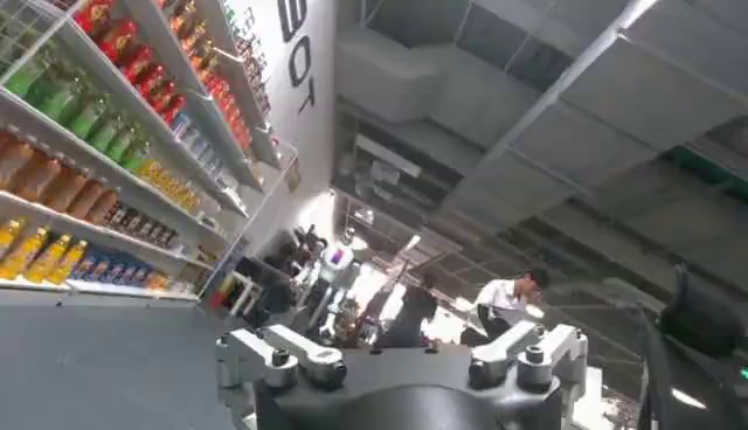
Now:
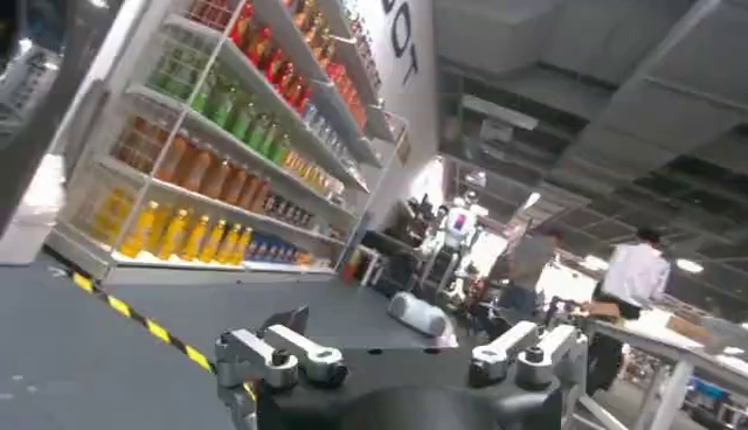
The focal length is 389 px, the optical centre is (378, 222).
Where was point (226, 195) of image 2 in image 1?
[52, 200]
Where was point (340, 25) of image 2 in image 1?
[226, 40]
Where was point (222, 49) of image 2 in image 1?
[63, 29]
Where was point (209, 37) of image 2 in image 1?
[45, 12]
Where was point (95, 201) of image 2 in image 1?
out of view
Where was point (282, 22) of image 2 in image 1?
[153, 21]
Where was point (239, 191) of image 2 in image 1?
[72, 196]
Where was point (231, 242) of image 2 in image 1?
[54, 256]
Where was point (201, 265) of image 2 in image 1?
[2, 282]
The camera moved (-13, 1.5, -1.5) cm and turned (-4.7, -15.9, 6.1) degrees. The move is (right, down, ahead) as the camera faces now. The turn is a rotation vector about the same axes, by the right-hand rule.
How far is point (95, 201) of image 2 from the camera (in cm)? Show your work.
Match in image 1: out of view, so can't triangulate
Depth ≈ 142.5 cm
